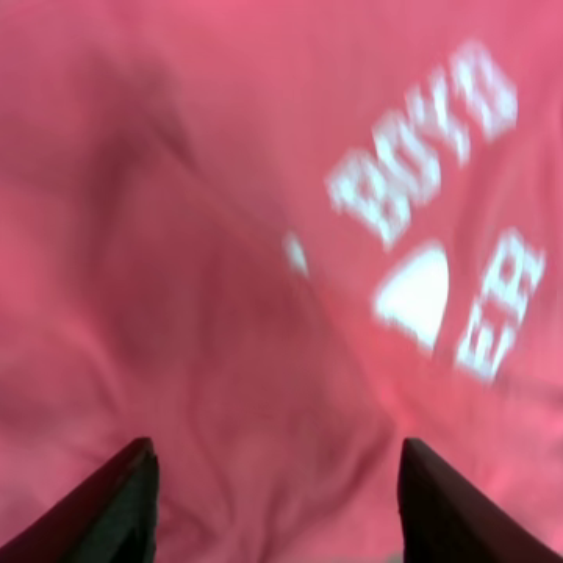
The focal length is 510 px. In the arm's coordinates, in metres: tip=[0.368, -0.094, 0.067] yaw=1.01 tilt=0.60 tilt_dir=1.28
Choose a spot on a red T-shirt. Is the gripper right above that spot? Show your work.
Red T-shirt: at (324, 227)
Going straight down, the gripper lands at: (135, 322)
Gap right in the image ≈ 0.074 m
Gap up in the image ≈ 0.023 m
Image right, in the arm's axes = (cos(yaw), sin(yaw)) = (cos(1.01), sin(1.01)) = (0.532, 0.847)
Image up, in the arm's axes = (-sin(yaw), cos(yaw)) = (-0.847, 0.532)
Move = gap right × image right + gap up × image up = 0.074 × (0.532, 0.847) + 0.023 × (-0.847, 0.532) = (0.020, 0.075) m
New position = tip + move = (0.368, -0.094) + (0.020, 0.075) = (0.388, -0.019) m
Distance to move = √(0.020² + 0.075²) = 0.078 m
Lined up (within 0.02 m)? 0.078 ≥ 0.02, so no
